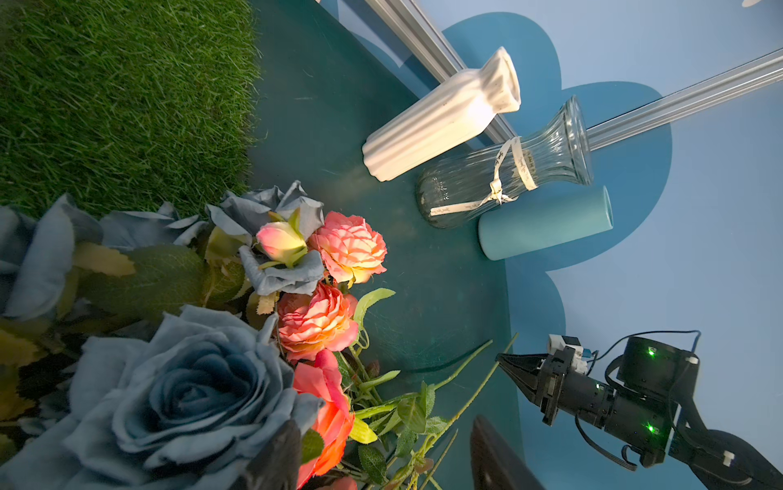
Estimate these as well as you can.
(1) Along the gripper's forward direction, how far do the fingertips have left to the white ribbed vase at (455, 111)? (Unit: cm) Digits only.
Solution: 23
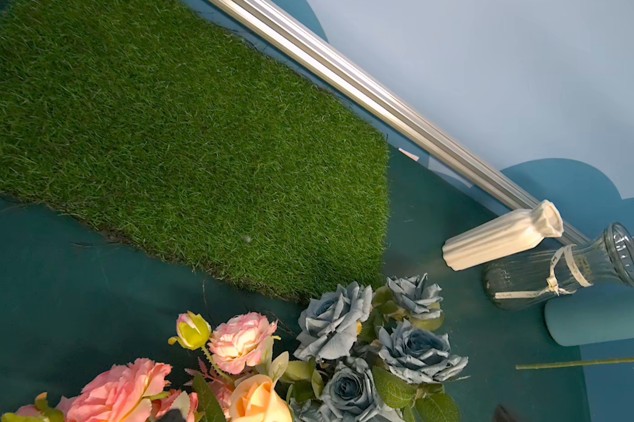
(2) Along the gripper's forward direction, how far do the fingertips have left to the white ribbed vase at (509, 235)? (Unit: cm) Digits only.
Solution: 35
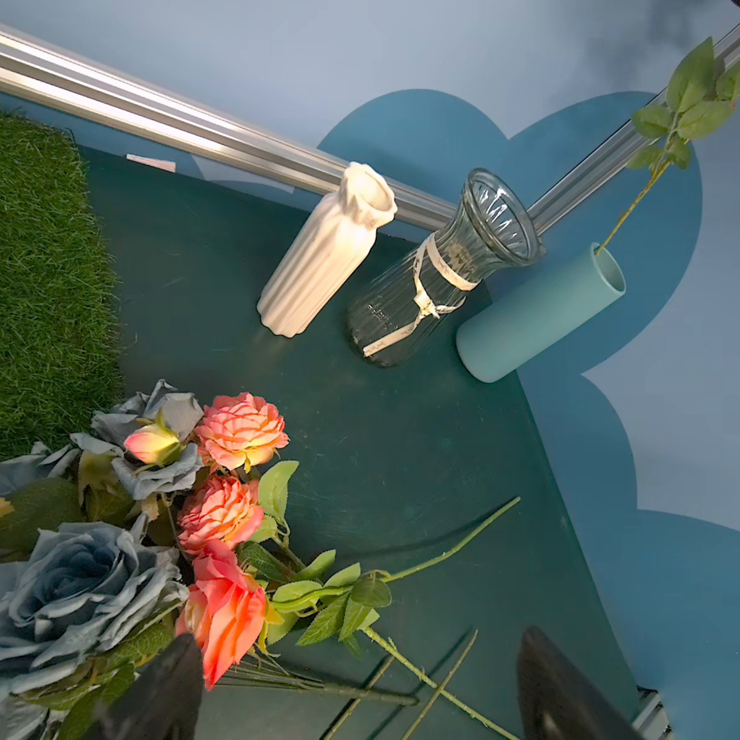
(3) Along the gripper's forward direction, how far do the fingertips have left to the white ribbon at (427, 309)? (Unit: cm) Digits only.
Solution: 35
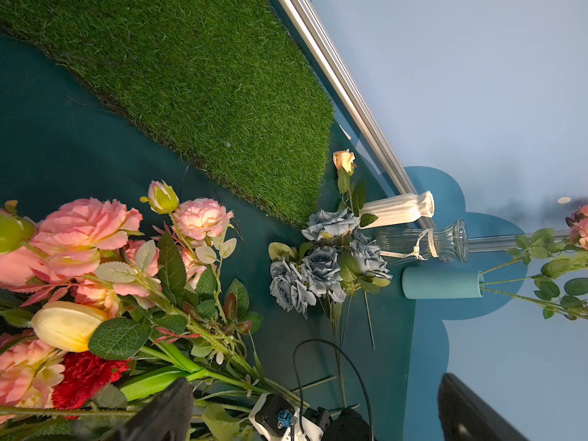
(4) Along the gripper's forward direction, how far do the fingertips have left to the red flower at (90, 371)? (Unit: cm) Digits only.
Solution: 7
